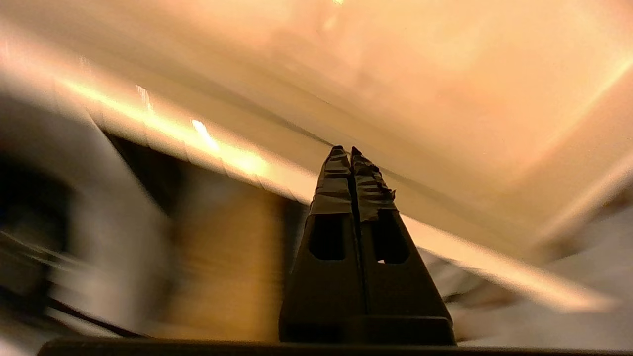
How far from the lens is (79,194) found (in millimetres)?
368

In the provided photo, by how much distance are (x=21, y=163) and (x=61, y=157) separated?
0.044m

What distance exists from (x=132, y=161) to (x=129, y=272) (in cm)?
15.5

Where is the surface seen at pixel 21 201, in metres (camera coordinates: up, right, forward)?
(-0.027, -0.346, 0.366)

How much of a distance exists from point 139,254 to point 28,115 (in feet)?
0.647

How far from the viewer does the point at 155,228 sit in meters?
0.404

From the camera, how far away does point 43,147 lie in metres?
0.338

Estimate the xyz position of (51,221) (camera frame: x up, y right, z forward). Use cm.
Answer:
(-5.2, -32.3, 38.0)

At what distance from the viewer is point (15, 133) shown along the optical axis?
0.329m

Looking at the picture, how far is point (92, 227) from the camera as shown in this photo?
0.387 meters

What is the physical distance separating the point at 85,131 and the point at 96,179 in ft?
0.191

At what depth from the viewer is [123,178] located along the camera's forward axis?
0.367 metres

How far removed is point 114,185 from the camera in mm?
368

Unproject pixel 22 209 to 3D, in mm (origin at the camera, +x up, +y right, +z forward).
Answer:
(-37, -349, 369)

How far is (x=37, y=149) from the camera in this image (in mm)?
339

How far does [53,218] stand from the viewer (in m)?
0.379
